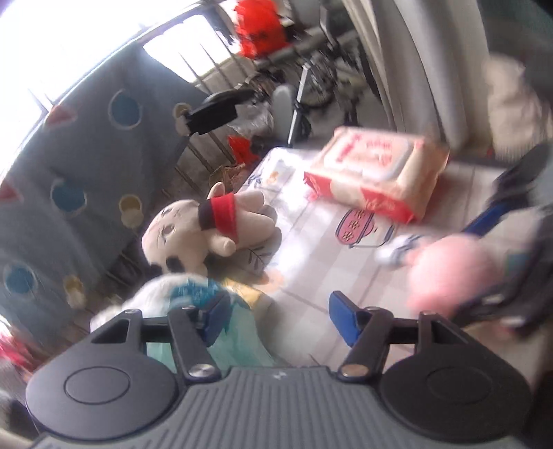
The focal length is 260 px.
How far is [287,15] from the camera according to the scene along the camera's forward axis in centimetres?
115.1

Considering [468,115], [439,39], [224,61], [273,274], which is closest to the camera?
[273,274]

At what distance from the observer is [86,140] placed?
3.471 feet

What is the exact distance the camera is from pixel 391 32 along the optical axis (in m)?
0.667

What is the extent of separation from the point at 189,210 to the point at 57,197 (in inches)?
48.53

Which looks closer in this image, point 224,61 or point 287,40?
point 287,40

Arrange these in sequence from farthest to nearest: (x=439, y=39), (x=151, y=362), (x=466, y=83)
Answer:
(x=466, y=83), (x=439, y=39), (x=151, y=362)

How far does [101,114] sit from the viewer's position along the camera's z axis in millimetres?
1067

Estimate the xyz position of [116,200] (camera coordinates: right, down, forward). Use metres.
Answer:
(-0.897, -0.186, 1.243)

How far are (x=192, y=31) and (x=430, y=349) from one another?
184.3 cm

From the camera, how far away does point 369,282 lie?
278mm

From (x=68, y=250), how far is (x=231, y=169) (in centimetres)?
107.2

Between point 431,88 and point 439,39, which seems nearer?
point 439,39

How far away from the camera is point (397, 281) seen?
0.854 feet

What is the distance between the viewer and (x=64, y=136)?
3.176 feet

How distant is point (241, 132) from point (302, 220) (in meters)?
1.238

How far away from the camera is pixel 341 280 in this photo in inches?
11.78

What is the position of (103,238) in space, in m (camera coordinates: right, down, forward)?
(-0.979, 0.027, 1.230)

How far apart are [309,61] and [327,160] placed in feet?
2.400

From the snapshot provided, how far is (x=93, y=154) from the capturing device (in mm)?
1100

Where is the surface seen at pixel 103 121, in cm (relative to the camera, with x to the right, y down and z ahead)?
(-94.8, -61.7, 108.9)

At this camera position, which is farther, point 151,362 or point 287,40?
point 287,40

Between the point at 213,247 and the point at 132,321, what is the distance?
29.1cm
